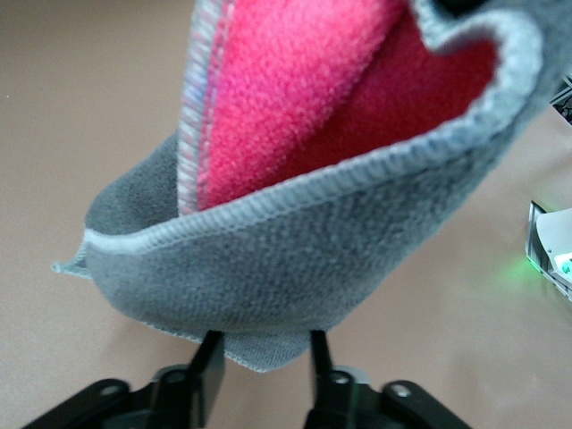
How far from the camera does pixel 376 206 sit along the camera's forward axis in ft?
0.25

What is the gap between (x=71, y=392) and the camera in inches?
11.23

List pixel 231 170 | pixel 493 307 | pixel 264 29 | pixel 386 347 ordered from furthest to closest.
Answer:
pixel 493 307 > pixel 386 347 > pixel 231 170 > pixel 264 29

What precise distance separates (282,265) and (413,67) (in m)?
0.06

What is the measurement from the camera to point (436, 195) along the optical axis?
73mm

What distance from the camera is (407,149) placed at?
6.7 cm

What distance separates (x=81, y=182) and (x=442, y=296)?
524mm

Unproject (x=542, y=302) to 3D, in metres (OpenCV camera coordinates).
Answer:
(0.490, 0.162, 0.662)

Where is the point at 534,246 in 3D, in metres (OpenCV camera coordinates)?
(0.512, 0.058, 0.717)

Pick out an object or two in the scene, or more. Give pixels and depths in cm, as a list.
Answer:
- towel [304,242]: 9.1 cm

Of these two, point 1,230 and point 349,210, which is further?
point 1,230

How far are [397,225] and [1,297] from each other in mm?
348

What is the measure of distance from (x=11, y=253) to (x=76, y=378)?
12.7 centimetres

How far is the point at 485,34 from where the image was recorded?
6.3 cm

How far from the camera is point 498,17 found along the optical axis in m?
0.06

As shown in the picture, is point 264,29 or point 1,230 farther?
point 1,230

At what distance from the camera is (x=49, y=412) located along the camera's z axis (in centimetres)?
9.8

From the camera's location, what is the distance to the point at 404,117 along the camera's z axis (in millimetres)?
84
